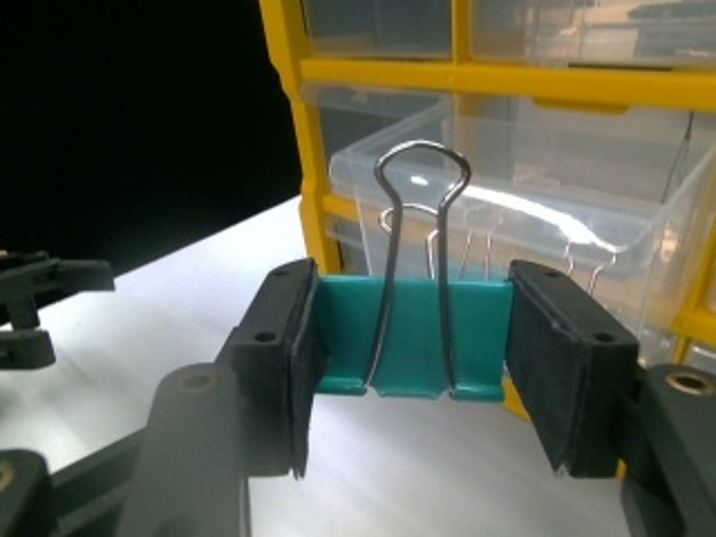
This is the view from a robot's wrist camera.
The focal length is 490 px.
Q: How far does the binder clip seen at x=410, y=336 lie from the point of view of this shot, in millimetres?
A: Depth: 96 millimetres.
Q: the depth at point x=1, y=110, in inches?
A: About 39.6 inches.
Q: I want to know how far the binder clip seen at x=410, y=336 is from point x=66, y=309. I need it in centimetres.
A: Close to 50.7 centimetres.
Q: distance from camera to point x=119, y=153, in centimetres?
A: About 119.1 centimetres.
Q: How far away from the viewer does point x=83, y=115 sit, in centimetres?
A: It's about 111.0 centimetres away.
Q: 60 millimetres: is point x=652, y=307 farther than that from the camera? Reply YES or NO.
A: YES
